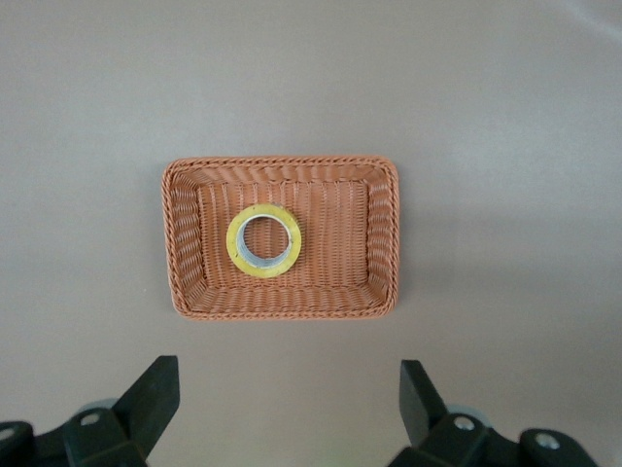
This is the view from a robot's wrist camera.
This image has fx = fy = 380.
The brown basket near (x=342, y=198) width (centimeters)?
I'd estimate 24 cm.

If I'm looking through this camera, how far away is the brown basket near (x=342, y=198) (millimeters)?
That's 609 mm.

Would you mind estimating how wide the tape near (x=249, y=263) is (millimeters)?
It measures about 110 mm.

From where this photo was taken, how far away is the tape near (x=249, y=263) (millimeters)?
Roughly 573 mm from the viewpoint.

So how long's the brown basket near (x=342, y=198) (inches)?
I'd guess 14 in.

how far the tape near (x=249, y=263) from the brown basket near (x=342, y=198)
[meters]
It's about 0.18 m.

